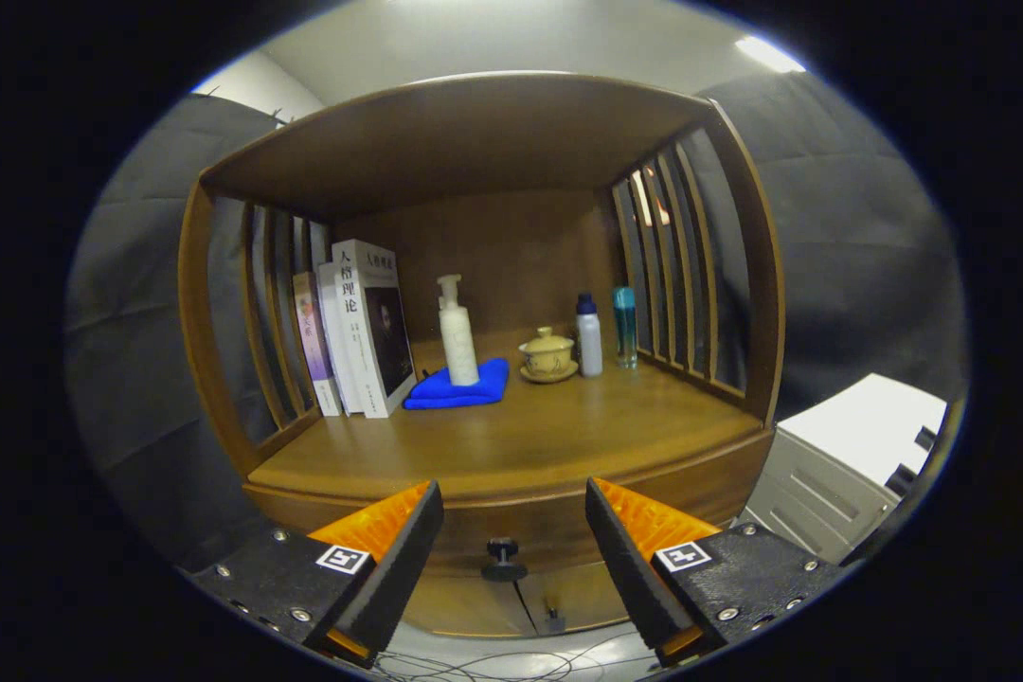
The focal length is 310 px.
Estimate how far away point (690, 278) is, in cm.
32.1
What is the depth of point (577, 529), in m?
0.207
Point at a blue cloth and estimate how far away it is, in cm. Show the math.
Location: (432, 396)
Endpoints: (410, 396), (506, 378)
Span in the image = sqrt((506 - 410)^2 + (396 - 378)^2) = 98 px
Real span ≈ 13.6 cm
Depth = focal length * real span / span in the image = 310 * 13.6 / 98 = 43.0 cm
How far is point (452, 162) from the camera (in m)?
0.321
